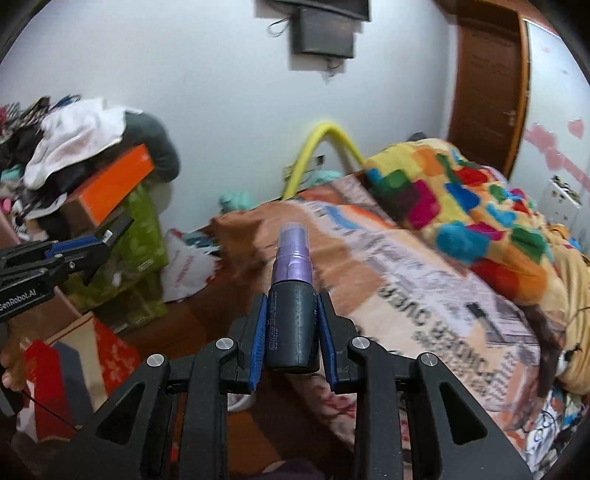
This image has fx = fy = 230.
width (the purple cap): 0.018 m
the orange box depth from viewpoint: 0.458 m
